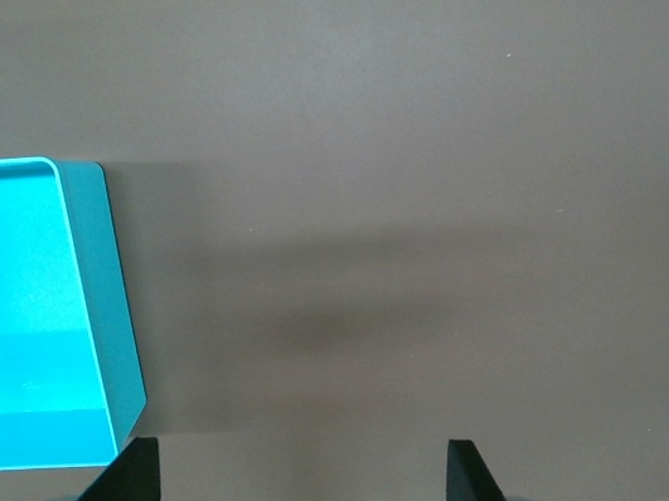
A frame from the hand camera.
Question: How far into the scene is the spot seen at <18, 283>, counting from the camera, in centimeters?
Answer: 57 cm.

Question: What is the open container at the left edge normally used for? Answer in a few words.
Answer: Holding or storing small items

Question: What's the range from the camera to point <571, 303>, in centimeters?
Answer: 56 cm.

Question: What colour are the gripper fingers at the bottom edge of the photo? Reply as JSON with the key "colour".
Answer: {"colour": "black"}

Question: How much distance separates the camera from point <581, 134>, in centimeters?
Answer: 51 cm.

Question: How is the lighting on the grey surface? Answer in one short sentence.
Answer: The lighting is dim and uneven, with soft shadows across the surface.

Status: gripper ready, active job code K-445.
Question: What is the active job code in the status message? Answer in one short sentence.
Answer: The active job code is K-445.

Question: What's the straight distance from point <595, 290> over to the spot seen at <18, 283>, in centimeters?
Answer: 67 cm.

